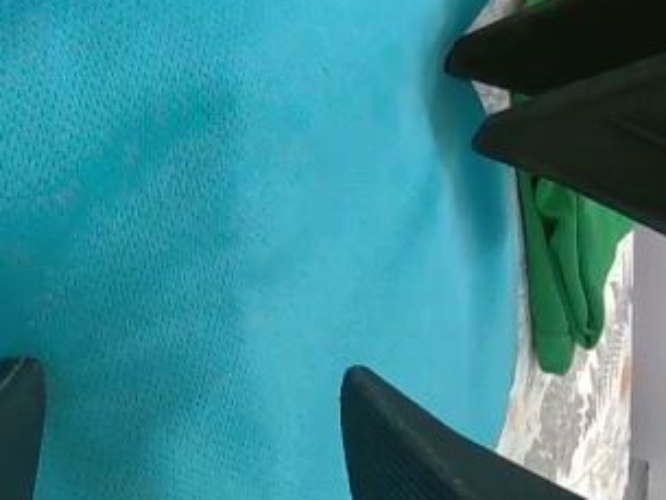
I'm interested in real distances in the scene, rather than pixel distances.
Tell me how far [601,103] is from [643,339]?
55.5 cm

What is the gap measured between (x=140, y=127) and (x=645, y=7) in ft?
0.69

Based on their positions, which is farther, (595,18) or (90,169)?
(595,18)

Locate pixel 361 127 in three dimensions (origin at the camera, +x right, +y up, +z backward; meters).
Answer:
(0.006, 0.031, -0.221)

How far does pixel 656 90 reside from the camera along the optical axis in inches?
9.96

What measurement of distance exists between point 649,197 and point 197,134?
161 mm

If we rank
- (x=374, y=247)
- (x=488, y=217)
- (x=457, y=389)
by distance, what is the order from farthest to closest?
(x=488, y=217) → (x=457, y=389) → (x=374, y=247)

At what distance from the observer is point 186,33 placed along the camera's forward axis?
155mm

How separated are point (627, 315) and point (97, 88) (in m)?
0.63

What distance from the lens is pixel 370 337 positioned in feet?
0.76

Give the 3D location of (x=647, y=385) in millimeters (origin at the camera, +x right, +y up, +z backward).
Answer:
(269, -118, -790)

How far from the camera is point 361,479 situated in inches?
5.06

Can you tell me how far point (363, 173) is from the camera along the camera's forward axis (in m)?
0.23

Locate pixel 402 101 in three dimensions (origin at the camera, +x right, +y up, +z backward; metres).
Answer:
(0.018, 0.041, -0.243)

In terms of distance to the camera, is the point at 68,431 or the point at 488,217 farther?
the point at 488,217

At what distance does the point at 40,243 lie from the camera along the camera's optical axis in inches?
5.23

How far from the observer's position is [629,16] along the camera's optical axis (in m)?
0.30

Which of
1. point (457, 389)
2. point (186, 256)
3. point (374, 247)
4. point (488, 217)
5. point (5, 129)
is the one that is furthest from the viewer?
point (488, 217)

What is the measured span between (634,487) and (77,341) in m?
0.77

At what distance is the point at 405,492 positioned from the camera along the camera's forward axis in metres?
0.10

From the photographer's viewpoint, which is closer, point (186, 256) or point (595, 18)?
point (186, 256)

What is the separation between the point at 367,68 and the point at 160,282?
0.09 m

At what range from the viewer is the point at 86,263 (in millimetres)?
143
